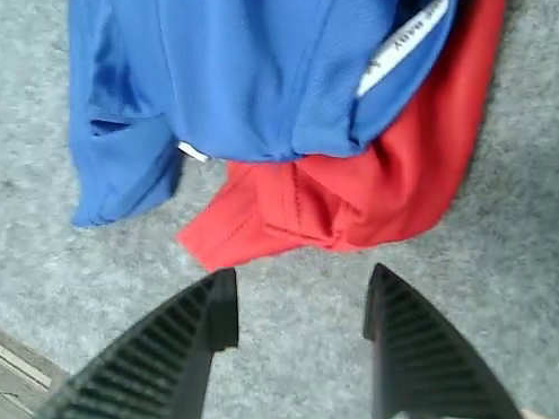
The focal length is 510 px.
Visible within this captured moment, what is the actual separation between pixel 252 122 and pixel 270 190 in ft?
0.114

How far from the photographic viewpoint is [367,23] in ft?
0.544

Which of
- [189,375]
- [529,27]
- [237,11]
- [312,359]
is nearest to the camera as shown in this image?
[189,375]

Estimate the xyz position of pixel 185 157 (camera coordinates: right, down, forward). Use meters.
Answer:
(-0.045, -0.025, 0.243)

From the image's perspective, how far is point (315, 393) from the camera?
22.5 centimetres

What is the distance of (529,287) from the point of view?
19.4cm

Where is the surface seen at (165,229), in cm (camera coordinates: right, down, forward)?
(-5.6, 1.0, 24.9)

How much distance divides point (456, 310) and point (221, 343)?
118 mm

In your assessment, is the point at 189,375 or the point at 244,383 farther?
the point at 244,383

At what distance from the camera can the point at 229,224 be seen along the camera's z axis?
8.94 inches

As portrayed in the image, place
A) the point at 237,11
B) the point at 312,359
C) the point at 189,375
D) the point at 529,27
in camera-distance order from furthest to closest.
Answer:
the point at 312,359
the point at 529,27
the point at 237,11
the point at 189,375

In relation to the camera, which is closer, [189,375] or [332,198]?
[189,375]

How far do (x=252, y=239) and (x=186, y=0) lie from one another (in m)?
0.100

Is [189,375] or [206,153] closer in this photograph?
[189,375]

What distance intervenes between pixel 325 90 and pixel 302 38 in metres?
0.020

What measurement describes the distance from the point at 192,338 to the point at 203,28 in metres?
0.118

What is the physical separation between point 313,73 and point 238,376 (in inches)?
5.59

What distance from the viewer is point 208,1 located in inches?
6.88

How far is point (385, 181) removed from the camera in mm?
173

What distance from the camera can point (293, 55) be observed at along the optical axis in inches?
6.88

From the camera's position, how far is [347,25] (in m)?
0.167

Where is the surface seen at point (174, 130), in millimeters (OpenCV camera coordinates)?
(-43, -32, 205)

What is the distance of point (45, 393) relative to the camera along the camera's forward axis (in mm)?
1205
